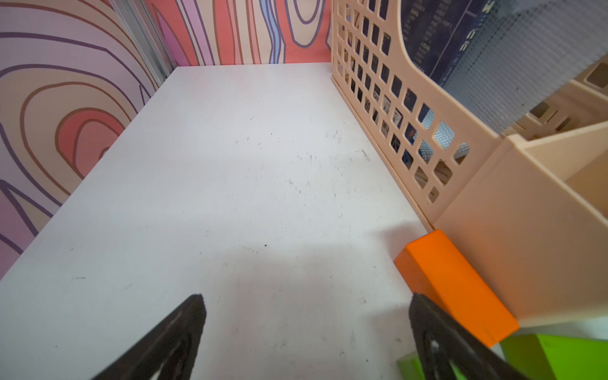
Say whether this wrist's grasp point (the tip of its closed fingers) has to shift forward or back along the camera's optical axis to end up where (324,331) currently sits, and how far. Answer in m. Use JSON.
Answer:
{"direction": "forward", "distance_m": 0.045}

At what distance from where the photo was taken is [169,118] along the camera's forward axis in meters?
0.299

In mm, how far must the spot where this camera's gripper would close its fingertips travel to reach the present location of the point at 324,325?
61

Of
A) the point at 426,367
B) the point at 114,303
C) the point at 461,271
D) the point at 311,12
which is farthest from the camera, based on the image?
the point at 311,12

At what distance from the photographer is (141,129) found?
288 mm

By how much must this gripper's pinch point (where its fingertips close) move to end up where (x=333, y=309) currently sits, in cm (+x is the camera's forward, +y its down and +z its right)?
(5.2, 2.9, 2.0)

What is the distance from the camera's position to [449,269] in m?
0.130

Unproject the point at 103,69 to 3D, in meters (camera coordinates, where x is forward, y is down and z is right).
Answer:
(0.279, -0.144, -0.265)

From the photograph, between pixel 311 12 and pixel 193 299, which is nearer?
pixel 193 299

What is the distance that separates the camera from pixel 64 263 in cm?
17.8

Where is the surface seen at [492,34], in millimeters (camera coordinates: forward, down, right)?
(153, -103, 136)

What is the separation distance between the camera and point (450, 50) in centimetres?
14.7

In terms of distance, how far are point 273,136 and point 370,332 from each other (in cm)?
20.3

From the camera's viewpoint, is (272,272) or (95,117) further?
(95,117)

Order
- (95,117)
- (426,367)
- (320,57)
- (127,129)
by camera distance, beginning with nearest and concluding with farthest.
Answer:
(426,367) < (95,117) < (127,129) < (320,57)

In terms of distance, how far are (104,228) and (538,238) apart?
12.11 inches

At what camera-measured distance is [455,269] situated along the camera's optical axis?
0.424 feet

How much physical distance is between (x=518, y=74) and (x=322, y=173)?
0.160 metres

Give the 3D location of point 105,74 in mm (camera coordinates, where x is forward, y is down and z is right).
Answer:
(282, -140, -264)

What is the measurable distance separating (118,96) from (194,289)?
11.63 inches

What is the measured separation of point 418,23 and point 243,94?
238 mm

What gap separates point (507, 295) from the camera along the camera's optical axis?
118 millimetres

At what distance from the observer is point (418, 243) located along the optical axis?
5.54 inches

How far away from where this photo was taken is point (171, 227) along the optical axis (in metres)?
0.192

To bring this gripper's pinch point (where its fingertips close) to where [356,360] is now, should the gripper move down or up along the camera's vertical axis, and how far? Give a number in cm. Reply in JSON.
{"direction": "down", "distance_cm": 5.0}

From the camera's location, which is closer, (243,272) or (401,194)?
(243,272)

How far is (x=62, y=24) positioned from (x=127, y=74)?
74 millimetres
